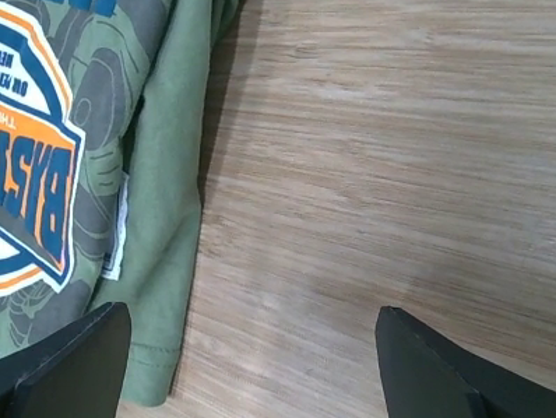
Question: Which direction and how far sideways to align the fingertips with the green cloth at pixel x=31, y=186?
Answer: Centering the tool tip on the green cloth calls for a sideways translation of 8.8 cm to the left.

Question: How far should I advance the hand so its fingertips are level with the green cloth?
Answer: The gripper's remaining advance to be level with the green cloth is 7.8 cm.

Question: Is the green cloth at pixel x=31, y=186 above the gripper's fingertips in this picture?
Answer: Yes.

